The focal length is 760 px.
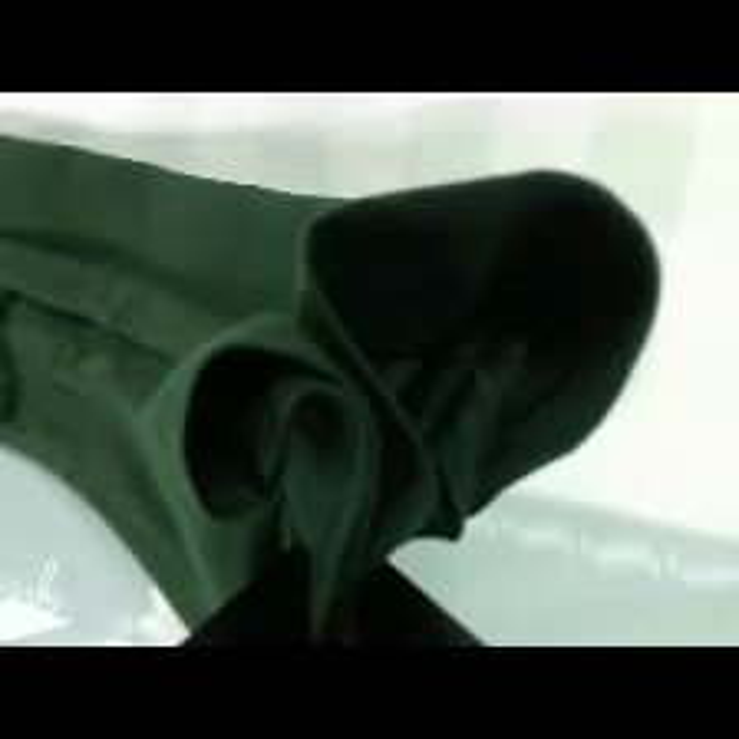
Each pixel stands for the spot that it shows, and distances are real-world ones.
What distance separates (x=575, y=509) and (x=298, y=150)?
210mm

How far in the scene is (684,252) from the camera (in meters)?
0.299

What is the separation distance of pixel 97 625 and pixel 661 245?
1.236 ft

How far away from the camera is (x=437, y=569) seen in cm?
36.7

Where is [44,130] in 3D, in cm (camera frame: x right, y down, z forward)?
(-15.4, -15.7, 42.3)

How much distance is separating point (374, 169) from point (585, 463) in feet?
0.529

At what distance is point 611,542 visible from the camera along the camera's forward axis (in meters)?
0.328

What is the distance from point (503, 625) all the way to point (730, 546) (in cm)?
10.5

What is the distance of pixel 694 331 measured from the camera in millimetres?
301

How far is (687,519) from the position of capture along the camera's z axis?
0.312m

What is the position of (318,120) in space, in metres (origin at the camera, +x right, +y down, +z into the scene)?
(-0.001, -0.136, 0.355)

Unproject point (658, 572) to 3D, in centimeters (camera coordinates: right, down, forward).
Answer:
(14.3, 6.9, 32.1)

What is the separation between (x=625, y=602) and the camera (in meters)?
0.329

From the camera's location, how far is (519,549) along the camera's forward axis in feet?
1.139

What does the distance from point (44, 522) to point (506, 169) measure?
336 mm

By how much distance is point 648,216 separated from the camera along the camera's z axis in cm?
30.2

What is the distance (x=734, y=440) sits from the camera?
0.301 metres

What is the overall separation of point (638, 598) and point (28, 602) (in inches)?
14.54
